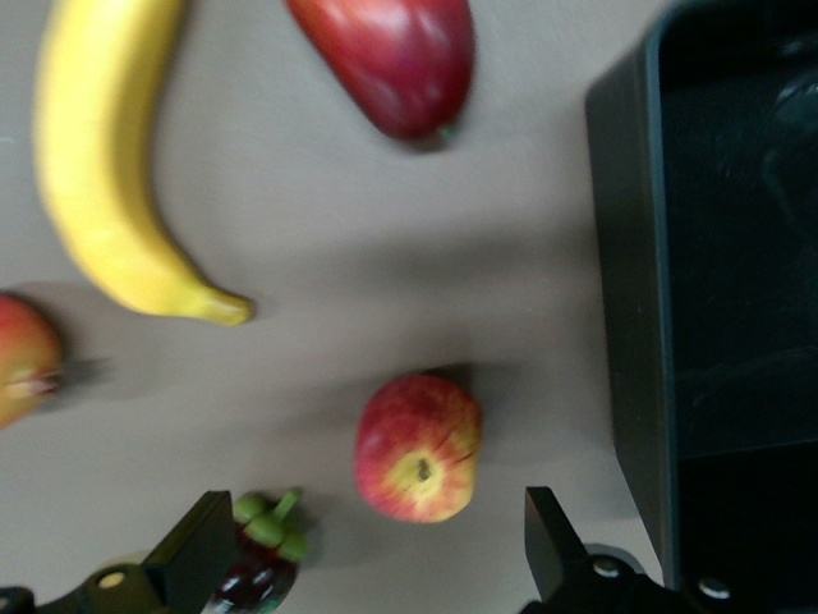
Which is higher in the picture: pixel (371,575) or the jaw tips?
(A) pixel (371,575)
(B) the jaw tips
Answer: (B)
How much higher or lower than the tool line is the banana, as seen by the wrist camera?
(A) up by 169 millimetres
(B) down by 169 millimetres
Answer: (A)
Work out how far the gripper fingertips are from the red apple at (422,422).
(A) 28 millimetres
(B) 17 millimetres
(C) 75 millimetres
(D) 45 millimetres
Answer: (C)
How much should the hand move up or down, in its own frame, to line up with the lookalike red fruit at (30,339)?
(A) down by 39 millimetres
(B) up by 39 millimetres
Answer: (B)
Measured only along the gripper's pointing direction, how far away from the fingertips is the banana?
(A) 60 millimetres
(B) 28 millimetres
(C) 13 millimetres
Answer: (A)
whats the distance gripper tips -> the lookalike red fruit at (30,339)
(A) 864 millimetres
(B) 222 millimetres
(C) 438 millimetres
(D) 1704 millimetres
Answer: (B)
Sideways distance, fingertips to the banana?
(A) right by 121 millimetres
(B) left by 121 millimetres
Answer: (B)
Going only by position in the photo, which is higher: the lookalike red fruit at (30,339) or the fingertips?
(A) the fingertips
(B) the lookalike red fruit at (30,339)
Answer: (B)
